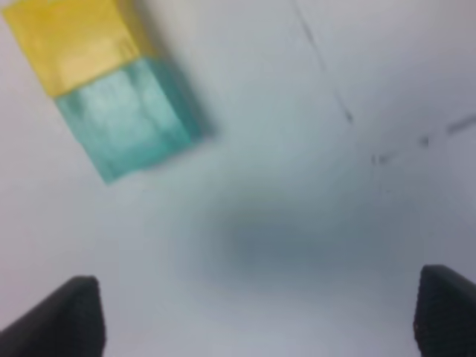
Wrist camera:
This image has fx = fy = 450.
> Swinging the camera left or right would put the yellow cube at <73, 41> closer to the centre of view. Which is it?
left
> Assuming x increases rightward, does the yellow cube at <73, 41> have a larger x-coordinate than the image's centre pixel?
no
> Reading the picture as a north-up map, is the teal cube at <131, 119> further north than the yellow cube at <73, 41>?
no
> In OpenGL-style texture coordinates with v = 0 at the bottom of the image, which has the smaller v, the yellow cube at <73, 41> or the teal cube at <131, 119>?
the teal cube
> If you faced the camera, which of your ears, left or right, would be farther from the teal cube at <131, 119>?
left
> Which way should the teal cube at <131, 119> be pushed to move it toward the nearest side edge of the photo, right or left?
left
